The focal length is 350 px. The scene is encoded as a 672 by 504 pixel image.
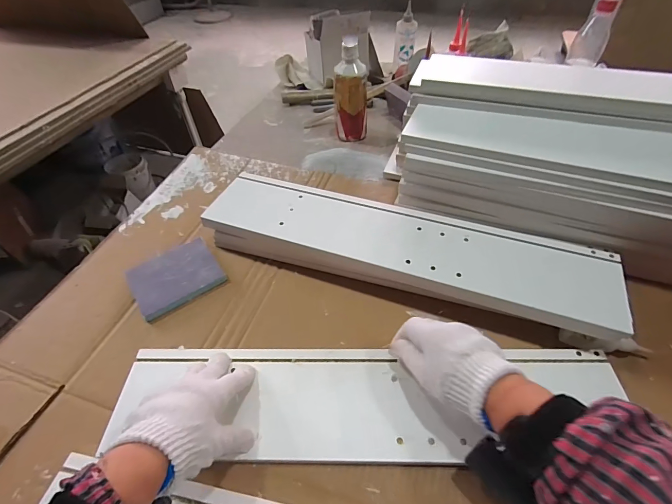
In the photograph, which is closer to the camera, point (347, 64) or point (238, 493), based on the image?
point (238, 493)

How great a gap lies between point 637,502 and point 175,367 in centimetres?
42.3

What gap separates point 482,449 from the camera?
0.305 metres

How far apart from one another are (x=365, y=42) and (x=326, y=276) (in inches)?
27.15

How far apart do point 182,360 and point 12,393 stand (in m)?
0.206

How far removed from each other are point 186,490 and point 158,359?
152mm

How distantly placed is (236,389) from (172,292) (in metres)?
0.201

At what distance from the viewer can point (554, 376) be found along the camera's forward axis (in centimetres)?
40.7

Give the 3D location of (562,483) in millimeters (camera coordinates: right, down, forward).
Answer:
(154, 157, 237)

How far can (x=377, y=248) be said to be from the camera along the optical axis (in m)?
0.473

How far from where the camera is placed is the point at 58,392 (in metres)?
0.423

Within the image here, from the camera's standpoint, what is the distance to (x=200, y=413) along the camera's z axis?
0.304 meters

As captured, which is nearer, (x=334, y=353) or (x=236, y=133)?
(x=334, y=353)

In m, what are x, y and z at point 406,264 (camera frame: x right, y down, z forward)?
(0.091, 0.016, 0.452)

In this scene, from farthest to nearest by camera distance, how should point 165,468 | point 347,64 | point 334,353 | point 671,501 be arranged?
point 347,64
point 334,353
point 165,468
point 671,501

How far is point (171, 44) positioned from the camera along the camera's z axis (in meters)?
1.303

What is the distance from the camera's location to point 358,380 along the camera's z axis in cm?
40.2

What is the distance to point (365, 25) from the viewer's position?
86.1cm

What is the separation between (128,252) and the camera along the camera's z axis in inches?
22.10

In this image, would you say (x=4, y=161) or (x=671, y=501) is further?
(x=4, y=161)

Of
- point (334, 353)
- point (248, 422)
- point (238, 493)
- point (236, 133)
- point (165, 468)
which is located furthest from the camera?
point (236, 133)

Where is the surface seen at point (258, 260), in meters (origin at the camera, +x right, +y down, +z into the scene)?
(-0.121, 0.013, 0.546)

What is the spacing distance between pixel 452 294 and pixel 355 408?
181 millimetres
